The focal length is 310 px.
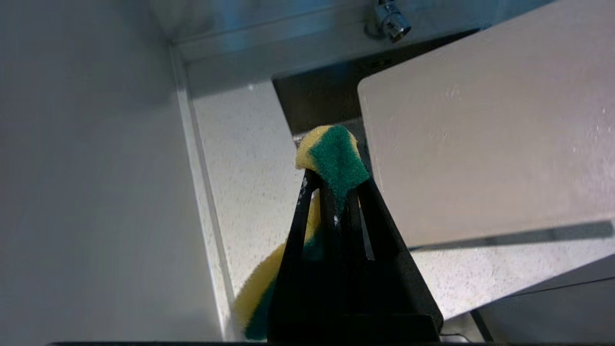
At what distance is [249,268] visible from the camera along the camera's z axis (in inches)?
18.02

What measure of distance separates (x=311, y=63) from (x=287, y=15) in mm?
96

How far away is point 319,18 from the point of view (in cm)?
59.6

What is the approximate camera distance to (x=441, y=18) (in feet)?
1.975

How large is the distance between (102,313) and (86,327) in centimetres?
1.6

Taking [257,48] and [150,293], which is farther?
[257,48]

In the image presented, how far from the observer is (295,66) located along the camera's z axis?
0.615 meters

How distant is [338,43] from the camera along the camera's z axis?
62.0 cm

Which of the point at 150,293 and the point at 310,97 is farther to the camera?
the point at 310,97

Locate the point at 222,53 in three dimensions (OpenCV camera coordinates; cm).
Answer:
(-16.5, -25.7, 63.2)

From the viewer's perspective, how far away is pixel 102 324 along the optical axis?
212mm

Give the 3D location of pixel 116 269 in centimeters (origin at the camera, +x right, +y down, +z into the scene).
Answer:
(-14.4, 6.8, 23.9)

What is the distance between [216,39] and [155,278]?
47.6 centimetres

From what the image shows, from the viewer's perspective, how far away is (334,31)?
2.052 feet

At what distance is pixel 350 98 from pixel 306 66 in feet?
0.365

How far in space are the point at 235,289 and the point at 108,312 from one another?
0.237m

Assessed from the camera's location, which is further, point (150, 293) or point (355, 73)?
point (355, 73)

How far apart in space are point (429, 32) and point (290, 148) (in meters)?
0.358

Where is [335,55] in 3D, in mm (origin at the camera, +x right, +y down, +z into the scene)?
(61, -247, 614)

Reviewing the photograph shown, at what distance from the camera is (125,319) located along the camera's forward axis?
0.236 m

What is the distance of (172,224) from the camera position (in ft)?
1.172
